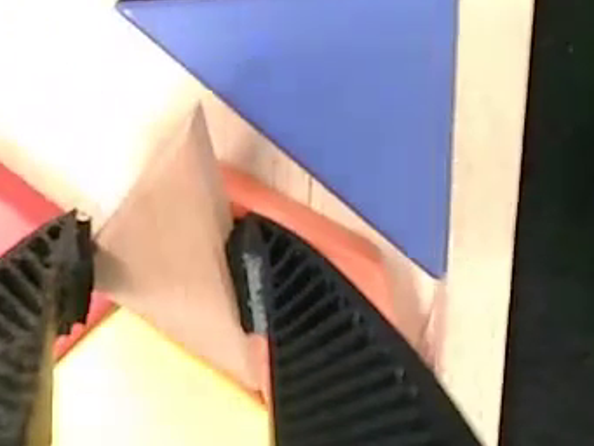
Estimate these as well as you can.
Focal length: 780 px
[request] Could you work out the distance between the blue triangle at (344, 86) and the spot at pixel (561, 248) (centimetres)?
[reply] 4.7 cm
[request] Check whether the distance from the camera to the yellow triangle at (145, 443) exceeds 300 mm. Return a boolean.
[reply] false
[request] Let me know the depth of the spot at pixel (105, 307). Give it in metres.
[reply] 0.139 m
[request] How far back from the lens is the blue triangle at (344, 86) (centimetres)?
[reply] 12.1 cm
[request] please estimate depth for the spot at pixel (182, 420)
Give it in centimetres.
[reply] 15.0 cm
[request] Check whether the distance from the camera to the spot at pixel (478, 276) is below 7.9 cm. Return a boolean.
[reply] false
